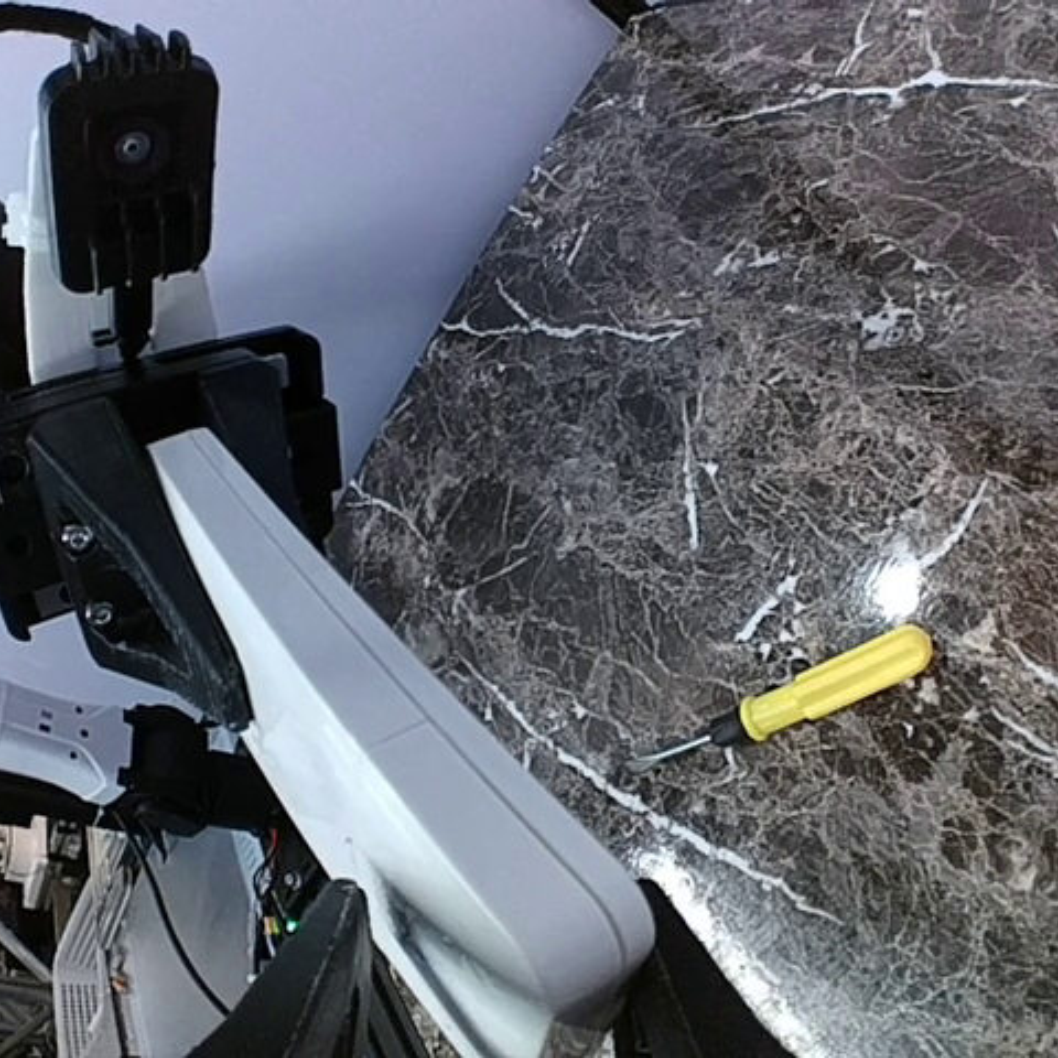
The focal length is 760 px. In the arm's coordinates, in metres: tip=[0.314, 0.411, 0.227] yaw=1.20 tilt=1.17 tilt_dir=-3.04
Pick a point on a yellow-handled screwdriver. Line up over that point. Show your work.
Yellow-handled screwdriver: at (891, 660)
Where the gripper would land: (493, 914)
Error right in the image ≈ 0.002 m
Error up in the image ≈ 0.079 m
Image right, in the arm's axes = (cos(yaw), sin(yaw)) = (cos(1.20), sin(1.20)) = (0.362, 0.932)
Image up, in the arm's axes = (-sin(yaw), cos(yaw)) = (-0.932, 0.362)
Move = error right · image right + error up · image up = 0.002 · (0.362, 0.932) + 0.079 · (-0.932, 0.362) = (-0.073, 0.030) m
Target = tip + move = (0.314, 0.411) + (-0.073, 0.030) = (0.241, 0.441) m
Distance to move = √((-0.073)² + 0.030²) = 0.079 m
Lined up to begin with (within 0.02 m)? 0.079 ≥ 0.02, so no
